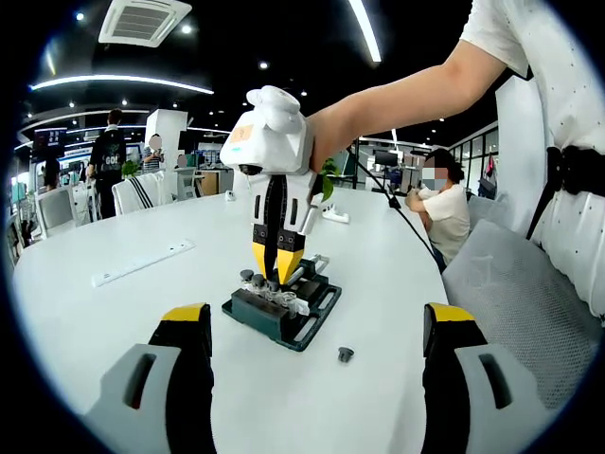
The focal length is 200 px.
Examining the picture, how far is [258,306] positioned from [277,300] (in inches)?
0.99

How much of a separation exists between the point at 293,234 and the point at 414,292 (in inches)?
10.69

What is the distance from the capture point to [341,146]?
8.24 inches

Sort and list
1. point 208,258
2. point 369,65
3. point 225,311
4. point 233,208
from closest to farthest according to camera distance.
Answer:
point 225,311 → point 208,258 → point 233,208 → point 369,65

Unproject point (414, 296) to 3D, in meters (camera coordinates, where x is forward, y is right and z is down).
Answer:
(0.311, 0.204, 0.129)

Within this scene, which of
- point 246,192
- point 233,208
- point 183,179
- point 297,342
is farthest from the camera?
point 246,192

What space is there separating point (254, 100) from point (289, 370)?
0.876 ft

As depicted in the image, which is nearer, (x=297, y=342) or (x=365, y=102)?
(x=365, y=102)

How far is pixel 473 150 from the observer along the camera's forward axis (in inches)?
125.38

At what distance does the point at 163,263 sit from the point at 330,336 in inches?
14.76

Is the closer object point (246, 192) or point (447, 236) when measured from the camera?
point (447, 236)

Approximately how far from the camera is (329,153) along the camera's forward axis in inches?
8.15

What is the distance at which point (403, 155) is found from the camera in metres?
4.835

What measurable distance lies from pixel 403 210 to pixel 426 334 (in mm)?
1085

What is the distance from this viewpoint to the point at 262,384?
0.517 ft

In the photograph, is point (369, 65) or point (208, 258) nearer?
point (208, 258)

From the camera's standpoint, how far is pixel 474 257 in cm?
28.3

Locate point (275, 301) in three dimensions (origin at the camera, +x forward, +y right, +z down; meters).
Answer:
(0.237, -0.034, 0.094)

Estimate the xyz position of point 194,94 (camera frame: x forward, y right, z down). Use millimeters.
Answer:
(3680, -2791, -3314)

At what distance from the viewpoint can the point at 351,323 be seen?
25.7cm

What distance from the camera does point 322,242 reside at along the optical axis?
0.560m

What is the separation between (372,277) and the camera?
15.07 inches

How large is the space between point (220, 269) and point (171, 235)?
278mm
